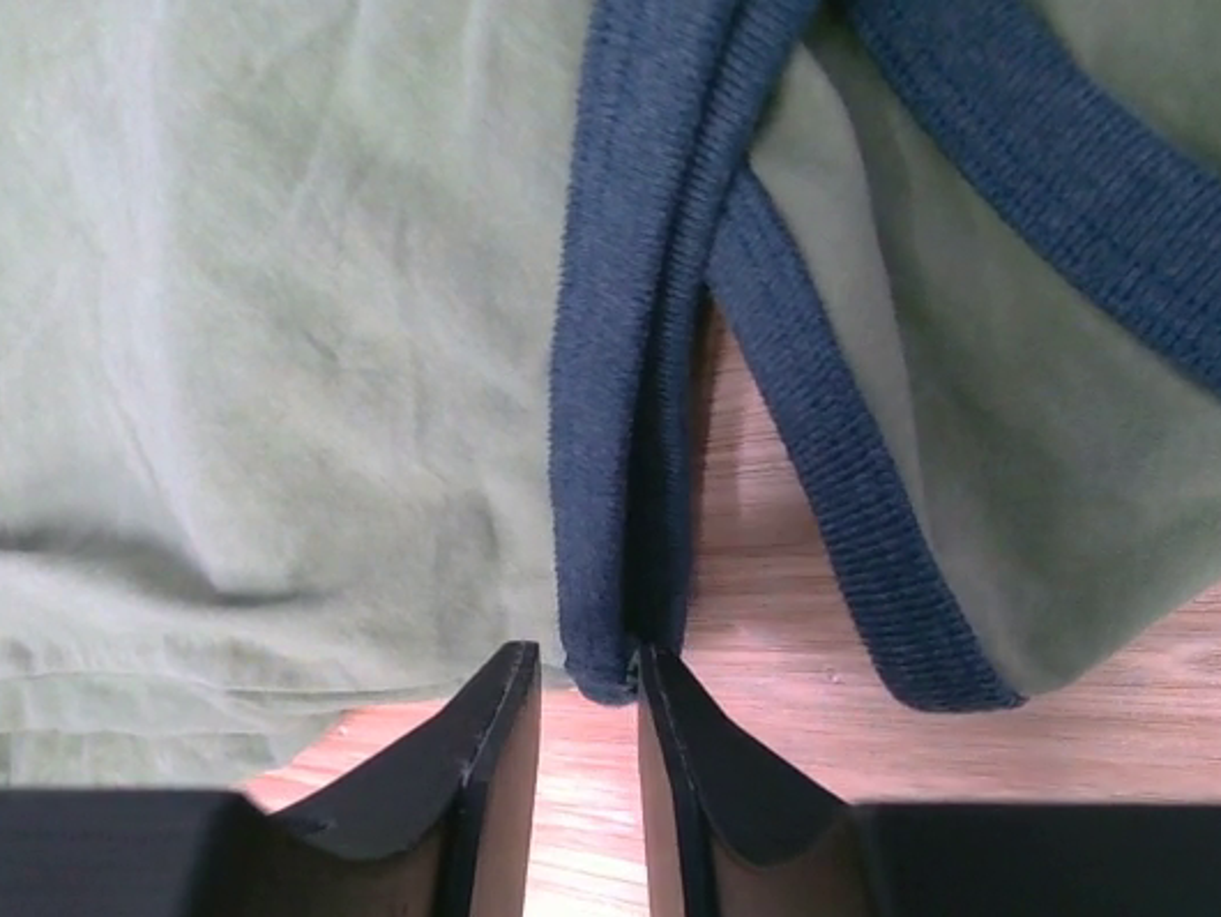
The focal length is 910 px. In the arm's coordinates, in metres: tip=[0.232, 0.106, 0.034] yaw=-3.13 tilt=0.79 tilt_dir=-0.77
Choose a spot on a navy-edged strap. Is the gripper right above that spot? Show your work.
Navy-edged strap: at (1212, 277)
Going straight down, the gripper lands at: (584, 660)
Error right in the image ~ 0.075 m
Error up in the image ~ 0.064 m
Image right, in the arm's axes = (cos(yaw), sin(yaw)) = (cos(-3.13), sin(-3.13)) = (-1.000, -0.012)
Image up, in the arm's axes = (-sin(yaw), cos(yaw)) = (0.012, -1.000)
Move = error right * image right + error up * image up = 0.075 * (-1.000, -0.012) + 0.064 * (0.012, -1.000) = (-0.074, -0.065) m
Goal = tip + move = (0.232, 0.106) + (-0.074, -0.065) = (0.158, 0.041) m
Length of the move = sqrt((-0.074)**2 + (-0.065)**2) = 0.098 m
Lined up (within 0.02 m)? 0.098 >= 0.02, so no
